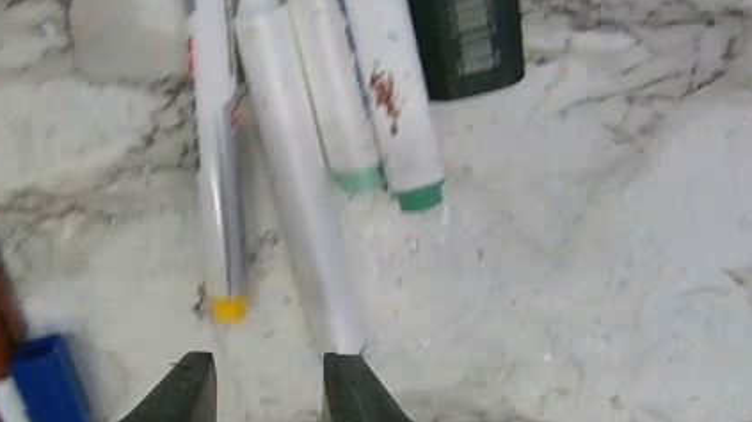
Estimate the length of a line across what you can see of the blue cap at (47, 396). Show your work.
Real size ≈ 1.4 cm
Endpoints: (27, 404), (81, 385)
Size in the image = √((81 − 27)² + (404 − 385)²) = 57 px
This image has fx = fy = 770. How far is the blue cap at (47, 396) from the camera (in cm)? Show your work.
Depth = focal length × real size / size in the image = 770 × 1.4 / 57 = 18.9 cm
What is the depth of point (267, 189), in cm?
18.8
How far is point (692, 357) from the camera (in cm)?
21.9
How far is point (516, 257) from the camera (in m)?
0.202
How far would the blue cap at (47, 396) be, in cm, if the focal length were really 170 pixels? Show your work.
Depth = focal length × real size / size in the image = 170 × 1.4 / 57 = 4.2 cm
